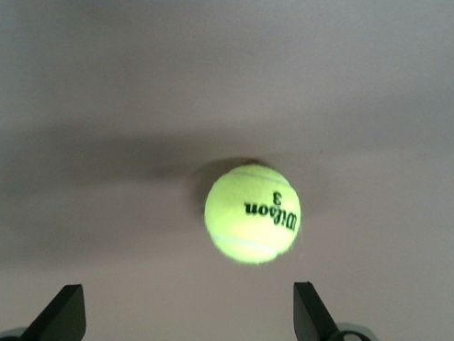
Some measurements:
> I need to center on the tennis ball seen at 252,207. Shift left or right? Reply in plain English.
Relative to my fingers, the tennis ball seen at 252,207 is on my right.
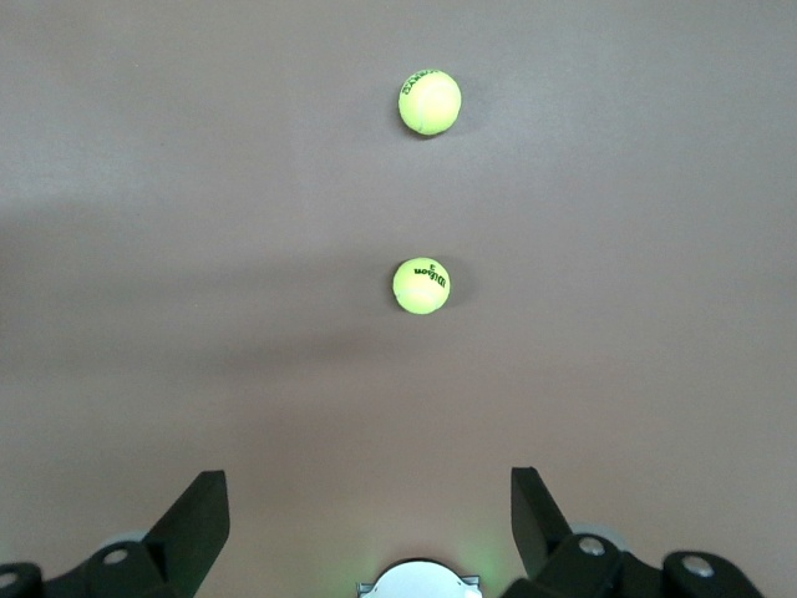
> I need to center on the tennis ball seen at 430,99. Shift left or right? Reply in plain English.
Relative to my fingers, the tennis ball seen at 430,99 is on my right.
